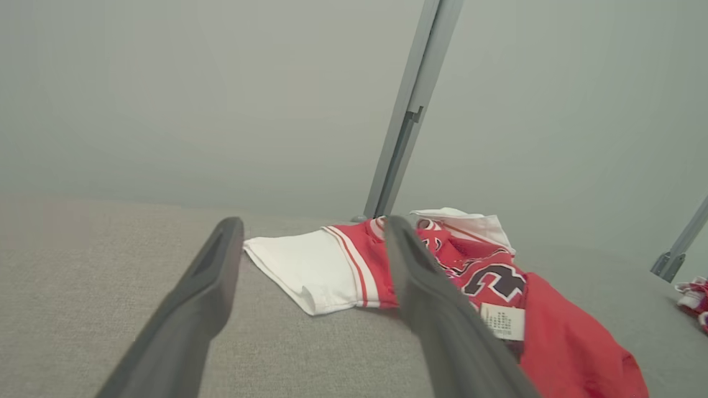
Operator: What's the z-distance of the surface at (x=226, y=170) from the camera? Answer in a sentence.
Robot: The surface at (x=226, y=170) sits 67.4 centimeters from the camera.
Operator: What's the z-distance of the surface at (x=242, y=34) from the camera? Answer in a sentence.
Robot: The surface at (x=242, y=34) sits 58.2 centimeters from the camera.
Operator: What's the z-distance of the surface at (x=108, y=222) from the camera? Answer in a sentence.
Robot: The surface at (x=108, y=222) sits 34.7 centimeters from the camera.
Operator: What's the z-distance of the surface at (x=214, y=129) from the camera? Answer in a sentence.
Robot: The surface at (x=214, y=129) sits 63.4 centimeters from the camera.
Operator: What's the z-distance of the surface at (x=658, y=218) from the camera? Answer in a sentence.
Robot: The surface at (x=658, y=218) sits 107.0 centimeters from the camera.
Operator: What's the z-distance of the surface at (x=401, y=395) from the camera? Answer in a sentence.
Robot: The surface at (x=401, y=395) sits 24.2 centimeters from the camera.
